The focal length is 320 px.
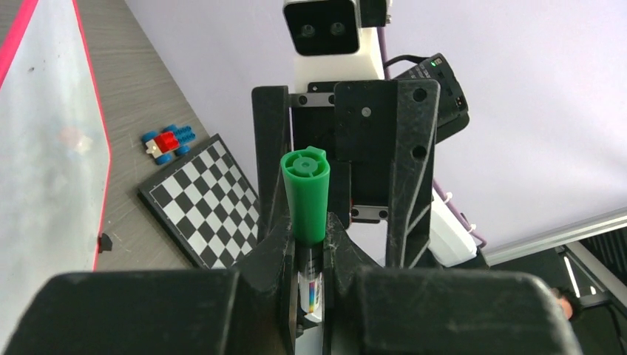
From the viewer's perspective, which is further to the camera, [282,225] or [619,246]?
[619,246]

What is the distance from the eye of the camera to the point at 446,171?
0.78m

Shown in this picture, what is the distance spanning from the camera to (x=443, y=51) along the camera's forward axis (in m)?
0.68

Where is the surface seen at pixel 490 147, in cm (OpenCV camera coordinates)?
(41.3, -7.5, 74.0)

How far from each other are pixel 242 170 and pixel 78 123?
52.5cm

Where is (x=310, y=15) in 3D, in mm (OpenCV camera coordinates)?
(-2, -93, 179)

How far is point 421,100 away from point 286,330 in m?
0.14

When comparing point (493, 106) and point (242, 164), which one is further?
point (242, 164)

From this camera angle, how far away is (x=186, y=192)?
612 millimetres

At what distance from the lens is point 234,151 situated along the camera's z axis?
0.83 meters

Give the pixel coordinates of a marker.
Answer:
(306,195)

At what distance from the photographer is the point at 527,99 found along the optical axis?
690mm

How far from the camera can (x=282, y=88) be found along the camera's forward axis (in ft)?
0.62

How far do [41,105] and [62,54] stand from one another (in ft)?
0.22

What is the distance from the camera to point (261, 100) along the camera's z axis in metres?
0.19

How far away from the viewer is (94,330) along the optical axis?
3.0 centimetres

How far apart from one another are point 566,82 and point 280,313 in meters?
0.83

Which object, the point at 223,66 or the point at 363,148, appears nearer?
the point at 363,148
